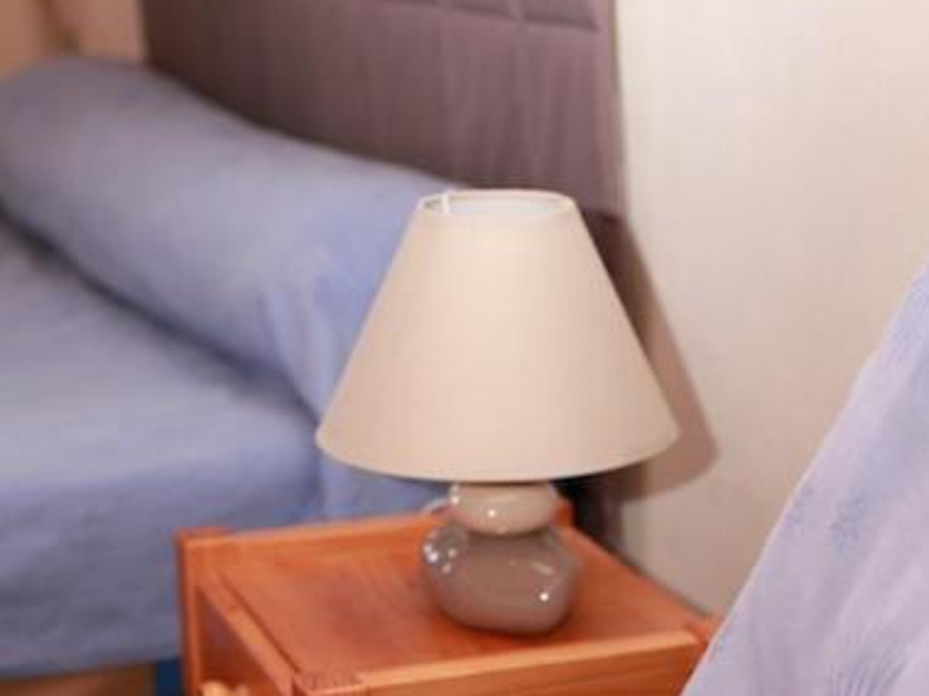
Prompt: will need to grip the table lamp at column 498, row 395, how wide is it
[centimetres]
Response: 21.2 centimetres

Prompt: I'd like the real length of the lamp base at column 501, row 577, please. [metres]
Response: 0.103 metres

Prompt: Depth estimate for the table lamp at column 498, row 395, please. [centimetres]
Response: 205.4 centimetres

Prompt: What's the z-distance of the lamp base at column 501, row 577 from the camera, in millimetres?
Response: 2169 millimetres

